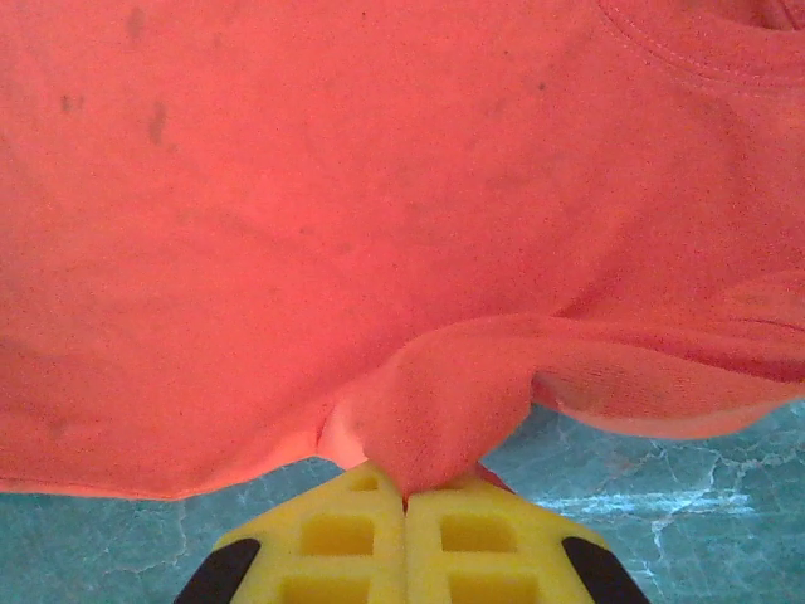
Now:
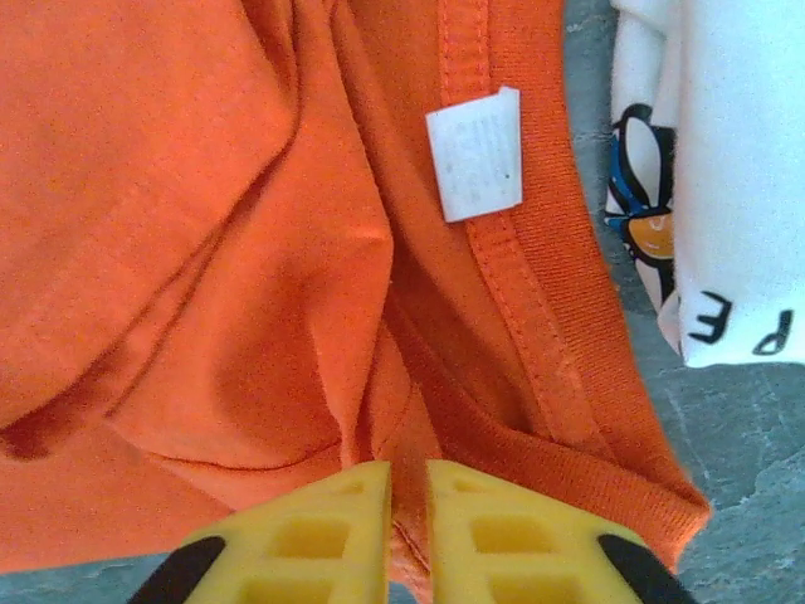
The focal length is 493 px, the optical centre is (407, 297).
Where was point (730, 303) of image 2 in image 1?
out of view
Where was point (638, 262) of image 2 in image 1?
out of view
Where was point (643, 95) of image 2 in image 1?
out of view
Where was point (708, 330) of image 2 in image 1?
out of view
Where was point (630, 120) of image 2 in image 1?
out of view
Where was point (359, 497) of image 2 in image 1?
on the gripper
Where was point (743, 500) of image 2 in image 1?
out of view
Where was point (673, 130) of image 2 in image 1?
out of view
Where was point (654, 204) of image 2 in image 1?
out of view
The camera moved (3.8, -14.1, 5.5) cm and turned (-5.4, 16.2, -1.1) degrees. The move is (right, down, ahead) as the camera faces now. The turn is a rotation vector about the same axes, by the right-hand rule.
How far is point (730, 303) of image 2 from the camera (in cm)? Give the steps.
Match in image 1: out of view, so can't triangulate
Estimated depth ≈ 8.3 cm
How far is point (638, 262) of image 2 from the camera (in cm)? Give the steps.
Match in image 1: out of view, so can't triangulate
Estimated depth ≈ 11.2 cm
